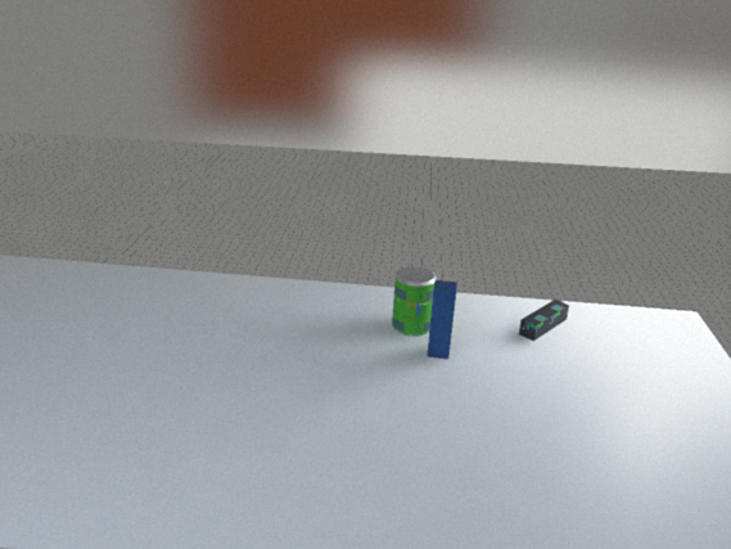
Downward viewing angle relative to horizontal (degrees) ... 26°
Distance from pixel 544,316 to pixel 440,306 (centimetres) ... 24 centimetres
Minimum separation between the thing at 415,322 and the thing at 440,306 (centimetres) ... 3 centimetres
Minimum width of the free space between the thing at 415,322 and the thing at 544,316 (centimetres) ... 16 centimetres
